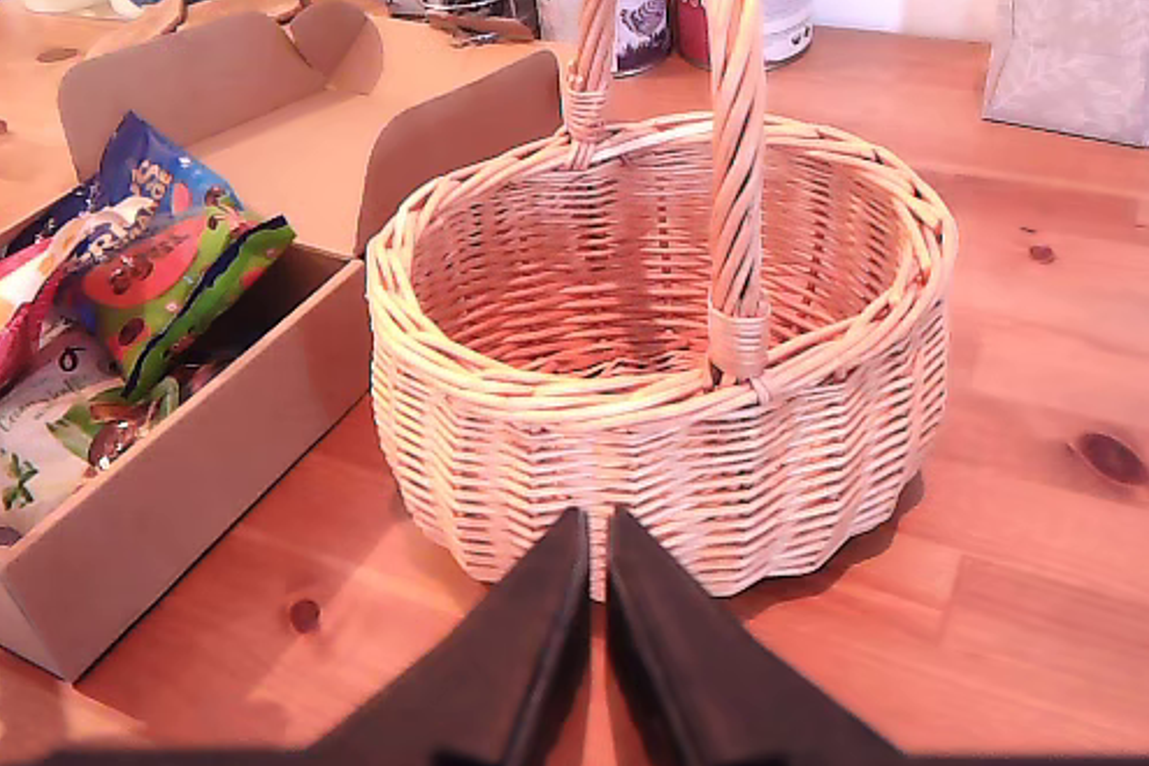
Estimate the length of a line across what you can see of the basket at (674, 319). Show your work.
Real size ≈ 19.9 cm
Edges: (516, 150), (940, 415)
Size in pixels = sqrt((940 - 516)^2 + (415 - 150)^2) = 500 px
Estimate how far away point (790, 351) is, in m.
0.330
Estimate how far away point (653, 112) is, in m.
0.715
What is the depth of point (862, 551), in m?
0.405
